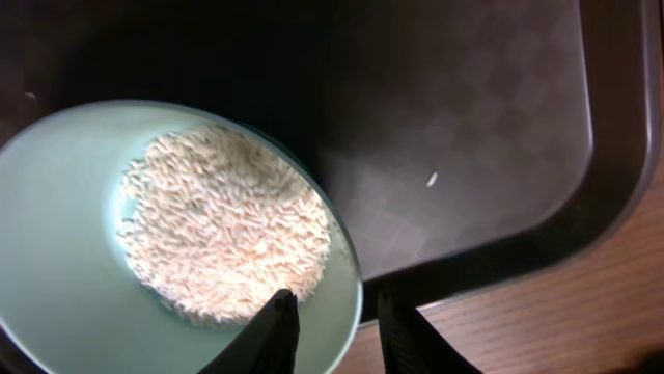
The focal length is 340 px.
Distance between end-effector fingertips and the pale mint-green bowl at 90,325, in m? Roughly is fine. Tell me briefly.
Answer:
The fingertips are 0.10 m from the pale mint-green bowl at 90,325.
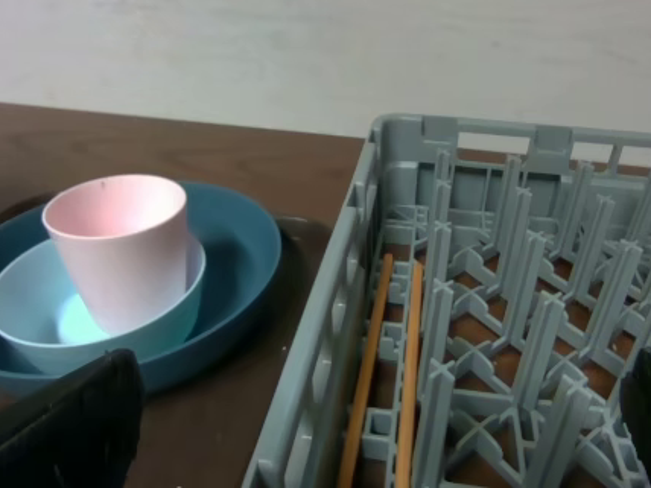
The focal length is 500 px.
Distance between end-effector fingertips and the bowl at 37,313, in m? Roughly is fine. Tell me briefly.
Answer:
The fingertips are 0.30 m from the bowl at 37,313.
